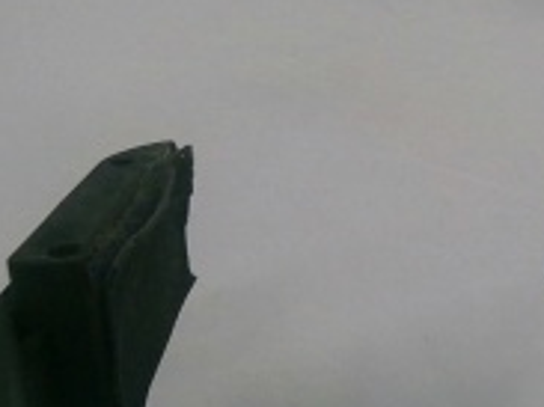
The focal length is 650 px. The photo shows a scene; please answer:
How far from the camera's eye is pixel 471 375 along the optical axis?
14.2cm

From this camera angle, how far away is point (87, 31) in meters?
0.253

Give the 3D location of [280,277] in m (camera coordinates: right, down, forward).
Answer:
(0.003, 0.019, 0.164)

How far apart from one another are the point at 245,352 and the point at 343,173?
69mm

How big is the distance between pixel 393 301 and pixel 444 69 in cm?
11.5

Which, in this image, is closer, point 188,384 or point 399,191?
point 188,384

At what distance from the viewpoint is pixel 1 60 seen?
23.6 centimetres

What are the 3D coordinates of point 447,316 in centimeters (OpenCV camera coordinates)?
(4.3, 2.8, 15.5)

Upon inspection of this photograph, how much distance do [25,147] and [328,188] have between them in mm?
91

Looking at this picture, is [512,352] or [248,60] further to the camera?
[248,60]

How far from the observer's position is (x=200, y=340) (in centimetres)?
15.0

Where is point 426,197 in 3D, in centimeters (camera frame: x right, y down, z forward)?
(4.6, -0.2, 18.7)

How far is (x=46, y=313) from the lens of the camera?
0.249 ft

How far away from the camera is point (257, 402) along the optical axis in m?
0.138

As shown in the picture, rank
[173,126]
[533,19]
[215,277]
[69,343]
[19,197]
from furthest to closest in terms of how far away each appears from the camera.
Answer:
1. [533,19]
2. [173,126]
3. [19,197]
4. [215,277]
5. [69,343]

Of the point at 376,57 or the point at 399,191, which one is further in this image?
the point at 376,57

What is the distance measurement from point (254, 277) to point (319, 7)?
150 mm

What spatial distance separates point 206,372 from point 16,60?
14.7 centimetres

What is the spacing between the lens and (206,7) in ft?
0.884

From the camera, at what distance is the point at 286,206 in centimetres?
18.3

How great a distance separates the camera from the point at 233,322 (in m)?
0.154

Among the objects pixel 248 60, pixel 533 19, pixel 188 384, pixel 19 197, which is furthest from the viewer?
pixel 533 19
